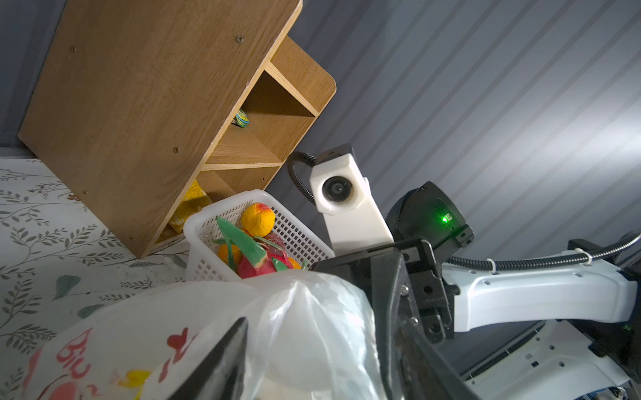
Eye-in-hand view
### Pick the nearer of the yellow fruit at (258, 218) and pixel (122, 91).
pixel (122, 91)

### Could you estimate how far pixel (269, 117) is from the camera in mm?
582

### Depth to the dragon fruit at (256, 267), please. Use mm.
362

### Please tell me the depth of pixel (137, 181) as seen from the camera. Use mm.
315

### What depth does the camera see pixel (530, 175) at in mm?
529

### Depth-wise, pixel (241, 317) or pixel (174, 106): which comes first?
pixel (241, 317)

### Distance of pixel (90, 282) from the lens in mm?
278

